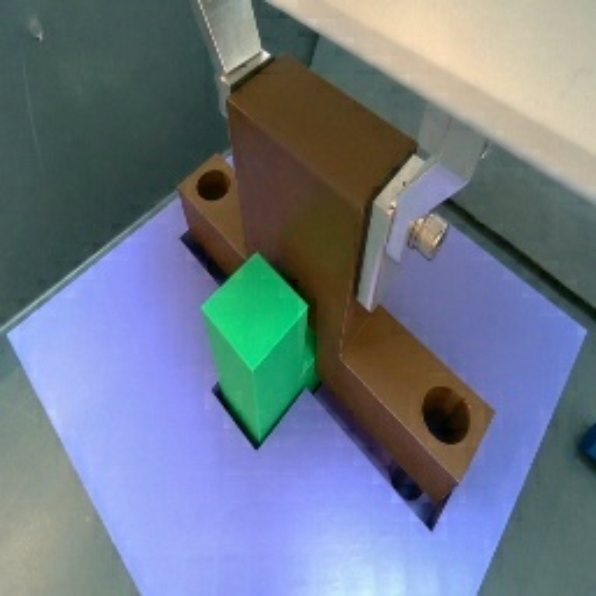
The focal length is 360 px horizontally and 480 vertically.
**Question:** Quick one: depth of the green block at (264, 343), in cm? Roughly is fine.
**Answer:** 13 cm

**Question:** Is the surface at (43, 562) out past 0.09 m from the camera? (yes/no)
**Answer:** yes

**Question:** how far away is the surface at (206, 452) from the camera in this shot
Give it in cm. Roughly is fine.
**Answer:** 17 cm

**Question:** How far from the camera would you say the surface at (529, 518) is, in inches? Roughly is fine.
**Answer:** 8 in

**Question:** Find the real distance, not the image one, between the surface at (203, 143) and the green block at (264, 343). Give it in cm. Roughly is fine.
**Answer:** 24 cm

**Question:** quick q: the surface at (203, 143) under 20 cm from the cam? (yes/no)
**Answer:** no

